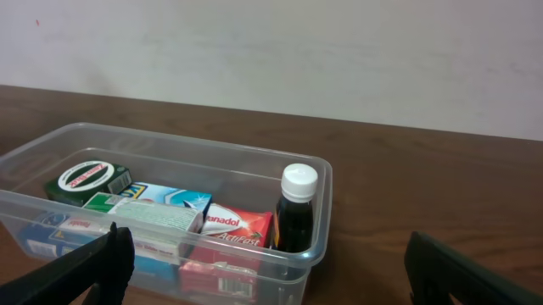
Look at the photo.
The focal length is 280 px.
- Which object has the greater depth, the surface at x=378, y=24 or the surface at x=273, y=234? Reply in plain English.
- That would be the surface at x=378, y=24.
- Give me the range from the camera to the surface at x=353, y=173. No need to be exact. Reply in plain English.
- About 17 in from the camera.
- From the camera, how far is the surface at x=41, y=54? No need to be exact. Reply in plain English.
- It's roughly 26 in from the lens.
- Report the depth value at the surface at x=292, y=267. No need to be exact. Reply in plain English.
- The camera is 8 in from the surface at x=292, y=267.
